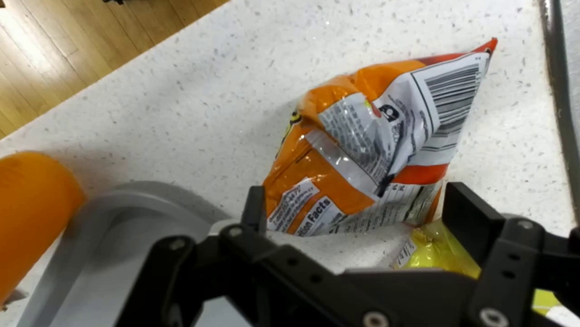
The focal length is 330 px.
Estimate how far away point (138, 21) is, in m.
1.024
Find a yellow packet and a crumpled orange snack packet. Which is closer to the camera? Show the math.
Yellow packet: pixel (437, 250), depth ≈ 18.6 cm
Crumpled orange snack packet: pixel (362, 150), depth ≈ 15.0 cm
Compare the depths: 15.0 < 18.6
Answer: crumpled orange snack packet
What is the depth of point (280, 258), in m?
0.091
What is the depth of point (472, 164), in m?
0.201
